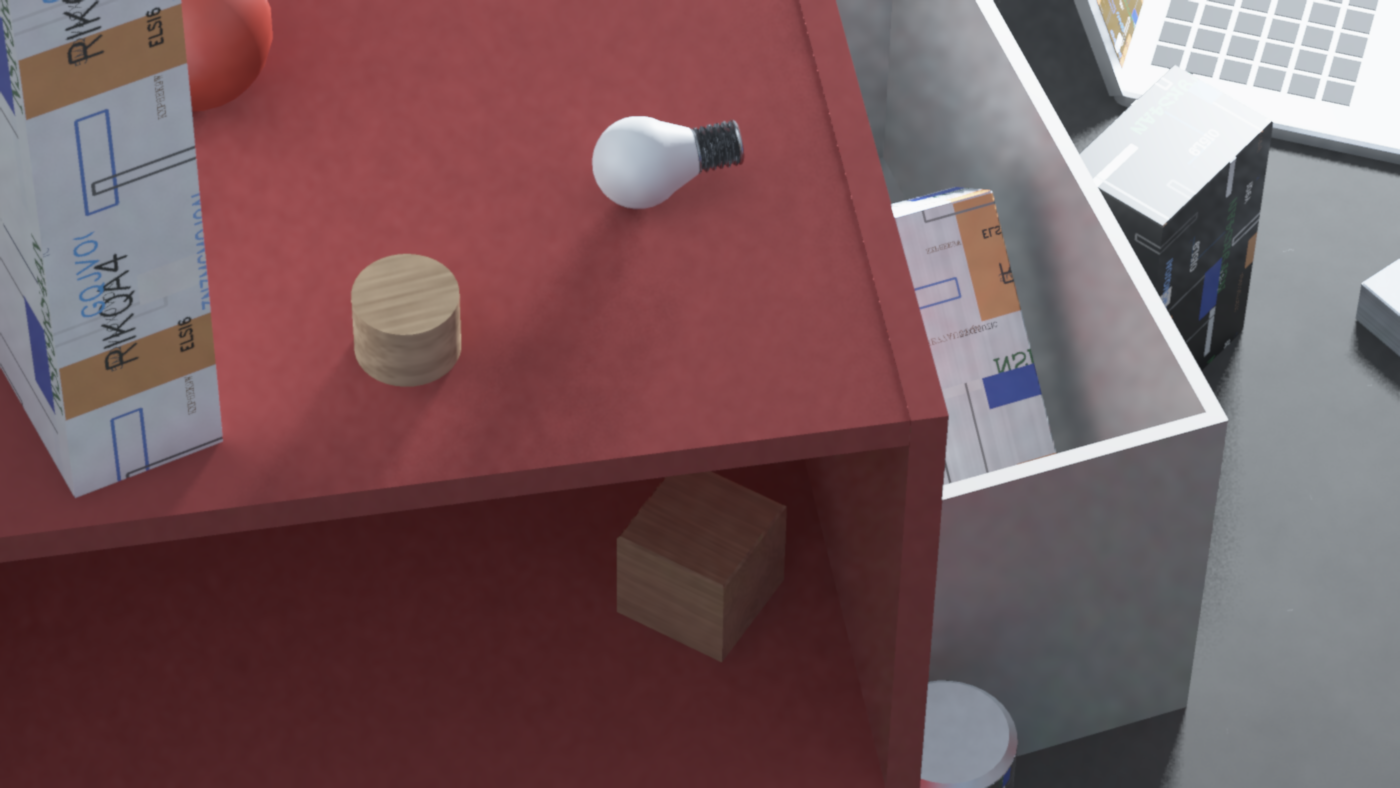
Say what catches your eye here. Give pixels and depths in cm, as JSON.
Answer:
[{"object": "bulb", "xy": [660, 158], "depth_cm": 175.9}]

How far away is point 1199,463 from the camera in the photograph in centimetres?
231.3

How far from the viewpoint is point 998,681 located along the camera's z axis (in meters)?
2.388

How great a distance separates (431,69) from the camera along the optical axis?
1824 mm

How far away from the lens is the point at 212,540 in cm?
195.6

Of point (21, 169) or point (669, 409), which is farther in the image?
point (669, 409)

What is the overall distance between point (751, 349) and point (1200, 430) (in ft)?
1.953

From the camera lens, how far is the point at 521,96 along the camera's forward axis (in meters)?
1.816

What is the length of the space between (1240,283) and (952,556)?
35.4 centimetres

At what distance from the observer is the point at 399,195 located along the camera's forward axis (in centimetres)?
178.4

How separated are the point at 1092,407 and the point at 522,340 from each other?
76.4 cm

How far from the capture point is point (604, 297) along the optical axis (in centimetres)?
175.3

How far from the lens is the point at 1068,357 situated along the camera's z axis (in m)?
2.476

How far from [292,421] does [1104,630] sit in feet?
2.487

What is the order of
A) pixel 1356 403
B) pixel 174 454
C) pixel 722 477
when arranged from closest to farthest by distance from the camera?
pixel 174 454
pixel 722 477
pixel 1356 403

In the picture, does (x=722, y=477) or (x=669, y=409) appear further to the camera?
(x=722, y=477)

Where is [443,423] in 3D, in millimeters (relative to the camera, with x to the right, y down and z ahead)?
(-88, 10, 1715)

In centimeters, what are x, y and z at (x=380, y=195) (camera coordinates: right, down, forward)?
(-11.4, -7.1, 178.3)
